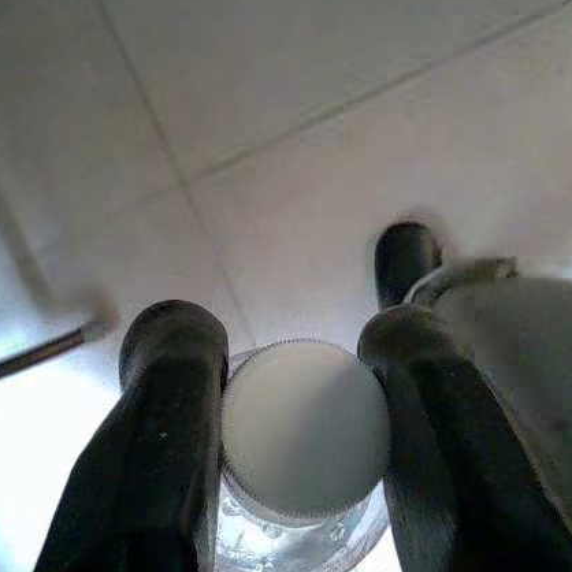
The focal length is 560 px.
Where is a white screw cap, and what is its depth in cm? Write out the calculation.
Location: (307, 433)
Edge pixels: (305, 342), (305, 517)
Size in pixels = 517 − 342 = 175 px
Real size ≈ 2.7 cm
Distance from the camera = focal length × real size ÷ size in pixels = 560 × 2.7 ÷ 175 = 8.6 cm
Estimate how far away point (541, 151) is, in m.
0.562
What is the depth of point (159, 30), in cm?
59.5
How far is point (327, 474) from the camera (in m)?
0.080
